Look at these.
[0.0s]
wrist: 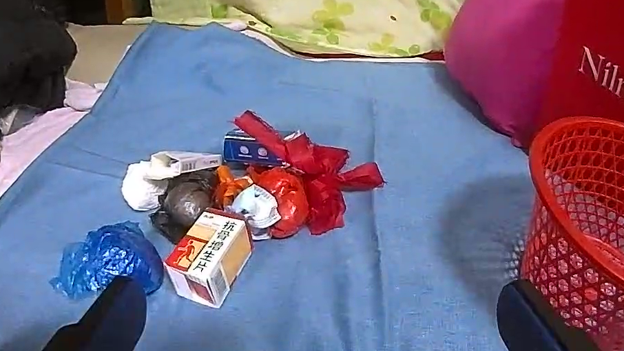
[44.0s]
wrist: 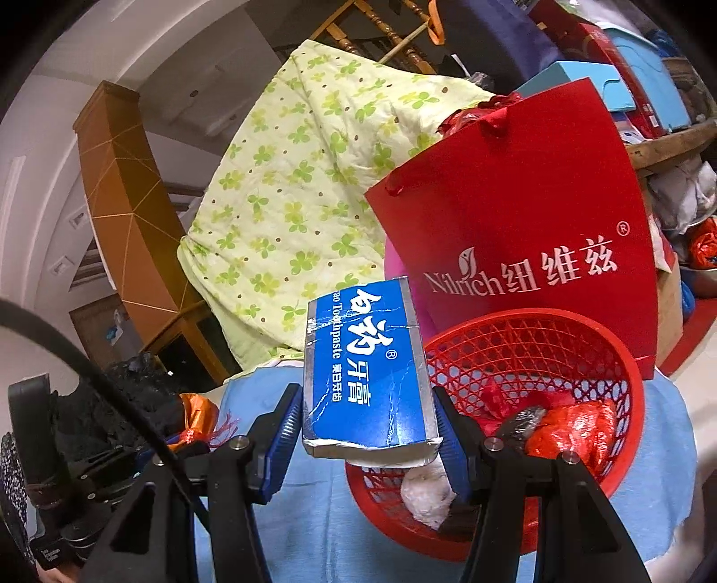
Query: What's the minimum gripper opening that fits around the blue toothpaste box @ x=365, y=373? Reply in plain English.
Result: The physical width of the blue toothpaste box @ x=365, y=373 comes out to 5.3 centimetres.
